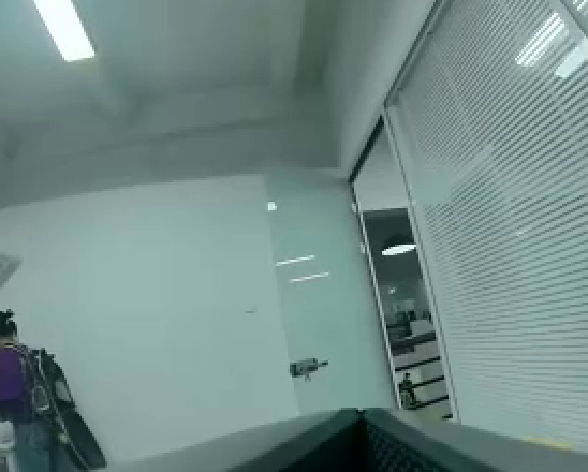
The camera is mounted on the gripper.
**Question:** I want to know how far pixel (413,277) is from the camera. Report lengths in m.
**Answer:** around 2.89 m

**Question:** What's the extra depth of pixel (110,114) beyond pixel (155,445) in m?
**Answer:** around 0.64 m

**Question:** How much distance separates the camera from pixel (372,149) in m?
**Answer:** around 2.11 m

**Question:** Based on this photo, what's the distance between pixel (511,327) and pixel (413,277) in m?
**Answer:** around 1.94 m

**Question:** Depth estimate for pixel (511,327), please. Report lengths in m.
**Answer:** around 0.98 m

